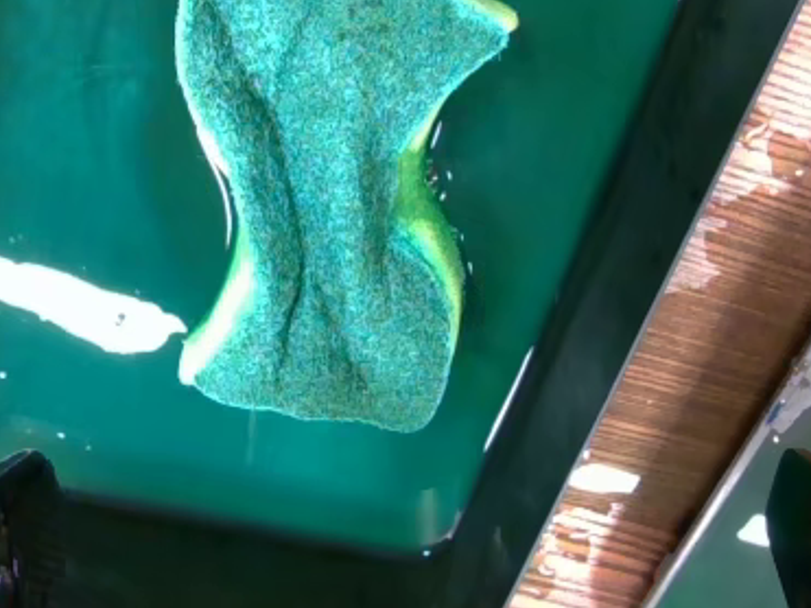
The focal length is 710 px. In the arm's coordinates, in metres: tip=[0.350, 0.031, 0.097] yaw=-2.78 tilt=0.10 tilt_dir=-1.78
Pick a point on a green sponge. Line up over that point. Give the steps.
Green sponge: at (335, 38)
Spot straight below the gripper: (394, 261)
Gap right in the image ≈ -0.013 m
Gap up in the image ≈ 0.051 m
Image right, in the arm's axes = (cos(yaw), sin(yaw)) = (cos(-2.78), sin(-2.78)) = (-0.935, -0.354)
Image up, in the arm's axes = (-sin(yaw), cos(yaw)) = (0.354, -0.935)
Move = gap right * image right + gap up * image up = -0.013 * (-0.935, -0.354) + 0.051 * (0.354, -0.935) = (0.030, -0.043) m
Goal = tip + move = (0.350, 0.031) + (0.030, -0.043) = (0.380, -0.012) m
Distance to move = sqrt(0.030^2 + (-0.043)^2) = 0.052 m
Already lined up (within 0.02 m)? 0.052 >= 0.02, so no
